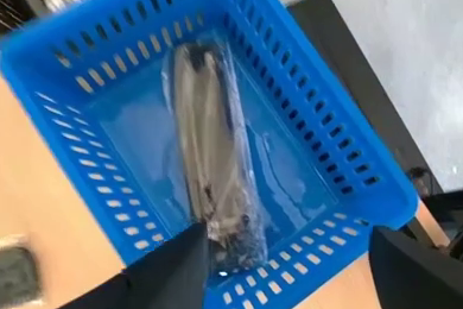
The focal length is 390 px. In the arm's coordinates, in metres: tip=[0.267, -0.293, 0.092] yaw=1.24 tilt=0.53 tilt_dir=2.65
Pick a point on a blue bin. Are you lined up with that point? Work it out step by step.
Blue bin: pixel (330, 120)
Where the gripper would land: (259, 242)
Offset right in the image ≈ 0.030 m
Offset up in the image ≈ 0.056 m
Image right, in the arm's axes = (cos(yaw), sin(yaw)) = (cos(1.24), sin(1.24)) = (0.325, 0.946)
Image up, in the arm's axes = (-sin(yaw), cos(yaw)) = (-0.946, 0.325)
Move = offset right * image right + offset up * image up = 0.030 * (0.325, 0.946) + 0.056 * (-0.946, 0.325) = (-0.043, 0.047) m
Goal = tip + move = (0.267, -0.293) + (-0.043, 0.047) = (0.224, -0.246) m
Length of the move = sqrt((-0.043)^2 + 0.047^2) = 0.064 m
Lined up (within 0.02 m)? 0.064 >= 0.02, so no
